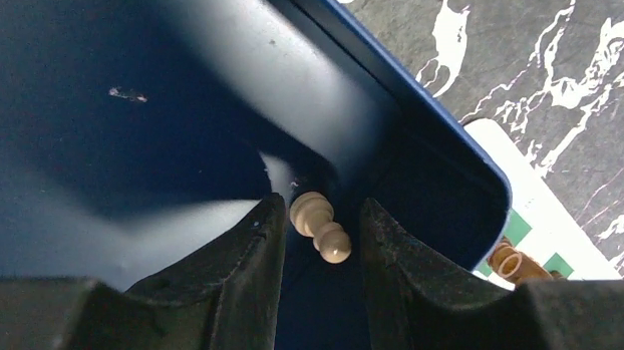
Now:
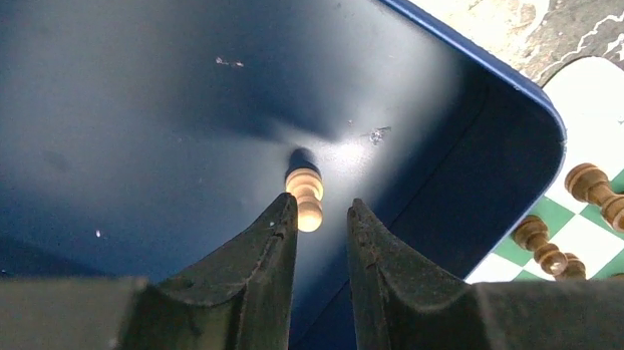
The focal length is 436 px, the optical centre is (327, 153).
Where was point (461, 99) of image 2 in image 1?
[379, 152]
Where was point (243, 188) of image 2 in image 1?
[127, 251]
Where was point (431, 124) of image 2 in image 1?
[348, 177]
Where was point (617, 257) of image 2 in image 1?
hidden
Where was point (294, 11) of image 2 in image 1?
[221, 45]
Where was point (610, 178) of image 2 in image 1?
hidden
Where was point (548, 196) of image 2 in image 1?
hidden
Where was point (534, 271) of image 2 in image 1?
hidden
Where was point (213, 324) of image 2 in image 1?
on the gripper
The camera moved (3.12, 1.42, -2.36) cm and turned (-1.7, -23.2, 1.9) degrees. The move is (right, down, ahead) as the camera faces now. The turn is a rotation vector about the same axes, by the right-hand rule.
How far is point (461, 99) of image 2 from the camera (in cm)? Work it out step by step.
Match in image 1: (379, 152)
Lens distortion: small
With the camera's turn undone = (379, 152) rotated by (1.7, 23.2, -1.9) degrees = (579, 133)
Shift in x = 579 − 461 = 118 px
Pixels from centre = 579 − 327 = 252 px
Depth = (focal length × move right − pixels from centre × move ahead) ÷ shift = (436 × 3.12 − 252 × (-2.36)) ÷ 118 = (1360.32 − (-594.72)) ÷ 118 = 1955.04 ÷ 118 = 16.6 cm
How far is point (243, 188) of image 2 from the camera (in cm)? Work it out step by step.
Match in image 1: (127, 251)
Lens distortion: small
With the camera's turn undone = (127, 251) rotated by (1.7, 23.2, -1.9) degrees = (319, 232)
Shift in x = 319 − 243 = 76 px
Pixels from centre = 319 − 327 = -8 px
Depth = (focal length × move right − pixels from centre × move ahead) ÷ shift = (436 × 3.12 − (-8) × (-2.36)) ÷ 76 = (1360.32 − 18.88) ÷ 76 = 1341.44 ÷ 76 = 17.7 cm
